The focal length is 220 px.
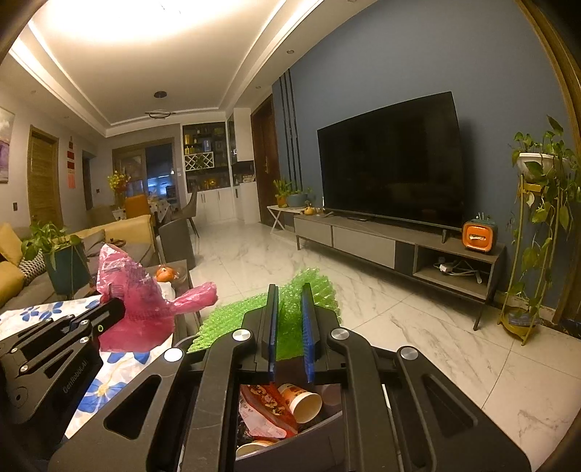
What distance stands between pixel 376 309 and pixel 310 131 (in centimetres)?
214.4

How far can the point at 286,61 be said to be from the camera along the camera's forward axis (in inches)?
91.63

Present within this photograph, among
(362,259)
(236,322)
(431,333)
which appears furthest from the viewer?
(362,259)

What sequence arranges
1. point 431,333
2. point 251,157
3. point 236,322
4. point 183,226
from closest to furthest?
1. point 236,322
2. point 431,333
3. point 183,226
4. point 251,157

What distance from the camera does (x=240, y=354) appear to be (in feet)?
0.234

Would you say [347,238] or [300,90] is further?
[300,90]

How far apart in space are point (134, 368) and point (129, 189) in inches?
208.35

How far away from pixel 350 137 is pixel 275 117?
1992mm

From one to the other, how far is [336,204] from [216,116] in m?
3.999

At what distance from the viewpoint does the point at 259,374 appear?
0.065m

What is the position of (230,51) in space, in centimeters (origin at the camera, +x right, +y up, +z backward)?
(-77.6, 245.7, -212.2)

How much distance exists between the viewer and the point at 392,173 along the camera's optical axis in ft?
4.724

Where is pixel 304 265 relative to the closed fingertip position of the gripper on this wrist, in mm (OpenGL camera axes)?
(139, -217, -1887)

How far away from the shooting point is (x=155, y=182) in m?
4.301

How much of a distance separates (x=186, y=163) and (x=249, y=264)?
3490 mm

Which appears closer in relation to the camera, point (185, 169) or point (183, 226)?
point (183, 226)

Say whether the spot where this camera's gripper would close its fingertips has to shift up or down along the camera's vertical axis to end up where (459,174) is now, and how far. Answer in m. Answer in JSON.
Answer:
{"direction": "up", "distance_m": 0.395}

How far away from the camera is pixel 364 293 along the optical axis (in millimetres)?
1408

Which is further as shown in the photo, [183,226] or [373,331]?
[183,226]

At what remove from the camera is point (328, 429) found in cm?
16.4

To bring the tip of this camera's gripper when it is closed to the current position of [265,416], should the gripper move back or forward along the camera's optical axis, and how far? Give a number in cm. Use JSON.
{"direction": "forward", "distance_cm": 13.8}

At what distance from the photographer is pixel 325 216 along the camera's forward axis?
85.29 inches

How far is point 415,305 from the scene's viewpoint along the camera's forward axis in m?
1.141

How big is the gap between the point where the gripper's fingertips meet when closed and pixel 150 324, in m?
0.120

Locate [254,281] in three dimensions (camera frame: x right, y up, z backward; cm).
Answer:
(-28.6, -36.1, -182.2)

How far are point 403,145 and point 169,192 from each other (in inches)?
185.10

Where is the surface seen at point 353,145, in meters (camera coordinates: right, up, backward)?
(0.539, 0.769, -1.713)
